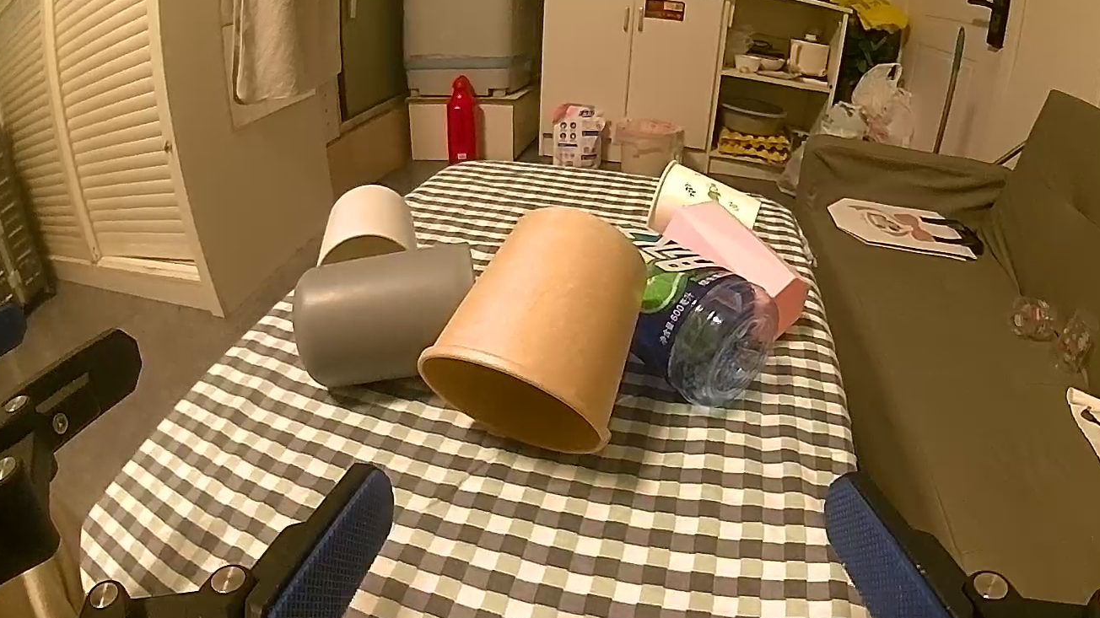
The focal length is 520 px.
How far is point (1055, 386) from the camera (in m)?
0.618
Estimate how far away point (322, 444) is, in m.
0.239
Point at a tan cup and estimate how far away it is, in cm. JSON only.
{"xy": [529, 357], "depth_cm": 18.9}
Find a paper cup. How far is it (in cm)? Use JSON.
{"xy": [369, 219], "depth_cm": 30.2}
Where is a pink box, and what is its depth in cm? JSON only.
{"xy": [703, 227], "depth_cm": 34.3}
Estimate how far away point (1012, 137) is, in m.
1.081
